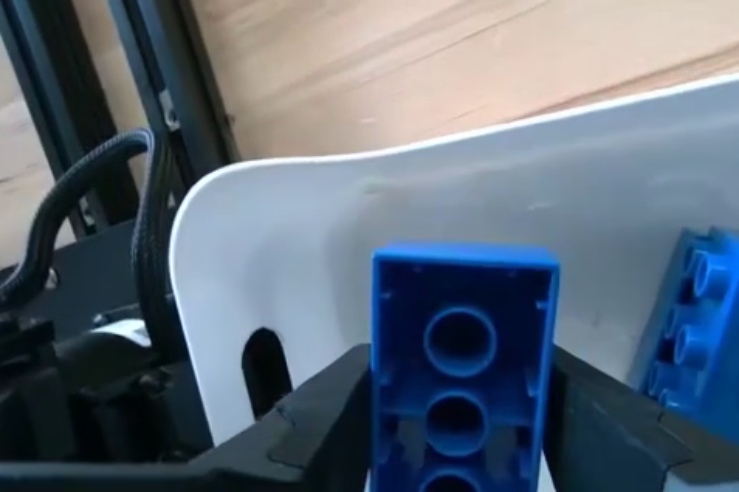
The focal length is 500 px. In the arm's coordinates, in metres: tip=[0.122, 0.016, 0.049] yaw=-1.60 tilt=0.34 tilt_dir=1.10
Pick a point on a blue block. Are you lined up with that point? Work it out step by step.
Blue block: at (460, 395)
Going straight down, the gripper lands at: (460, 370)
Gap right in the image ≈ 0.005 m
Gap up in the image ≈ 0.004 m
Image right, in the arm's axes = (cos(yaw), sin(yaw)) = (cos(-1.60), sin(-1.60)) = (-0.029, -1.000)
Image up, in the arm's axes = (-sin(yaw), cos(yaw)) = (1.000, -0.029)
Move = gap right * image right + gap up * image up = 0.005 * (-0.029, -1.000) + 0.004 * (1.000, -0.029) = (0.004, -0.005) m
Target = tip + move = (0.122, 0.016) + (0.004, -0.005) = (0.126, 0.011) m
Length of the move = sqrt(0.004^2 + (-0.005)^2) = 0.006 m
Lined up (within 0.02 m)? 0.006 < 0.02, so yes
